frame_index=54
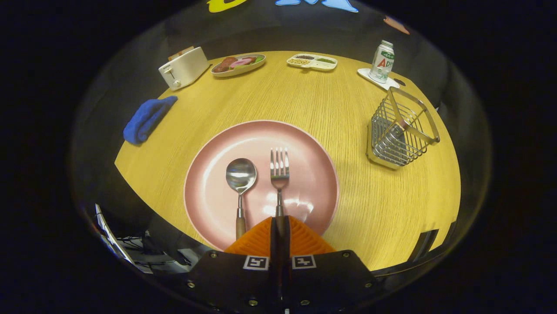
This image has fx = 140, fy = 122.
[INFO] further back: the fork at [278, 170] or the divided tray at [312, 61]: divided tray
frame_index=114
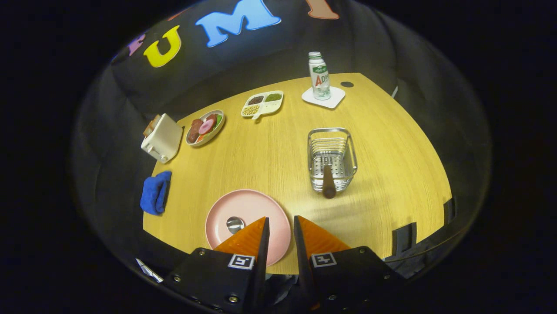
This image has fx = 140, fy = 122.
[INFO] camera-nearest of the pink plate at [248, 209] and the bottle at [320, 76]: pink plate
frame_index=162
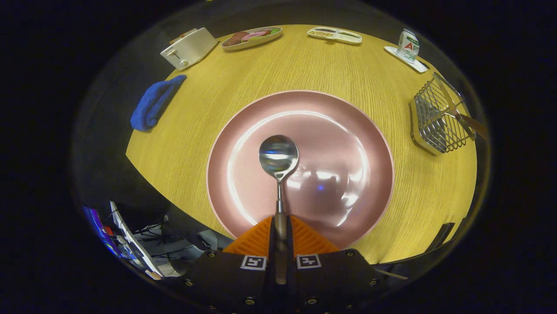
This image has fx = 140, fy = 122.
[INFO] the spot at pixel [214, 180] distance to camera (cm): 14
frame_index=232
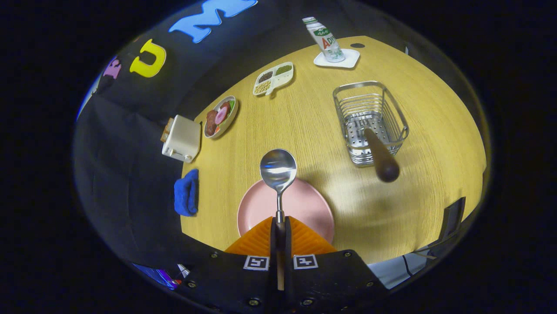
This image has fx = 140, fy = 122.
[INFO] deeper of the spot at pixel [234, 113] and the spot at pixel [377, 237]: spot at pixel [234, 113]
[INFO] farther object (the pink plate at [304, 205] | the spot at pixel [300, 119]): spot at pixel [300, 119]
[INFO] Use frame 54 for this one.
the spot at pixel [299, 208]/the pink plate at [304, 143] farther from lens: pink plate at [304, 143]
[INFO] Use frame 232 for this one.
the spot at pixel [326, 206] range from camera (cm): 19
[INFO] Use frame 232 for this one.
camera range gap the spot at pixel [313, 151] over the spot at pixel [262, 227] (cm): 14
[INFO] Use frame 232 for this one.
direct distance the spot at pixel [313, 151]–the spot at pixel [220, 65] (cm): 65
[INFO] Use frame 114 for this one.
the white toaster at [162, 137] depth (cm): 41
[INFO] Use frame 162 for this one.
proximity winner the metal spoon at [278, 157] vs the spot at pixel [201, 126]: metal spoon at [278, 157]
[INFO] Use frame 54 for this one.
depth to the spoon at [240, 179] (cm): 16
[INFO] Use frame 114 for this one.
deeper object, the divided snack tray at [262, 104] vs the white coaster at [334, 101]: divided snack tray
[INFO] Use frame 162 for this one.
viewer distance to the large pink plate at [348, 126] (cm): 13
